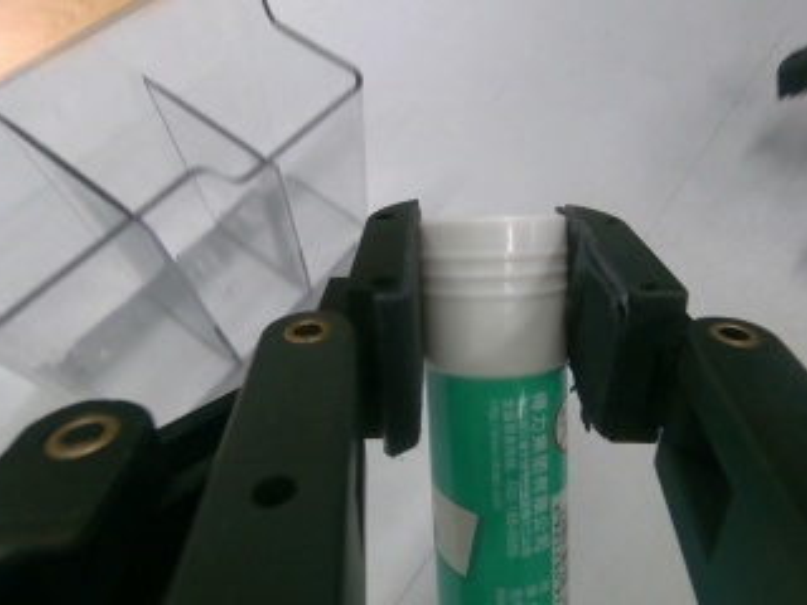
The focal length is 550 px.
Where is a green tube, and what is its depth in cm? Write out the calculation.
Position in the image: (495, 424)
Edge pixels: (435, 486), (566, 486)
Size in pixels = 566 - 435 = 131 px
Physical size ≈ 2.1 cm
Depth = focal length * physical size / size in pixels = 550 * 2.1 / 131 = 8.8 cm
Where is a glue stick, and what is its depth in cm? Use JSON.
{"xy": [493, 258], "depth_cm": 8.7}
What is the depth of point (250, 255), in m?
0.185
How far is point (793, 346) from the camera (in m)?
0.250
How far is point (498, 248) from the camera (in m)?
0.088
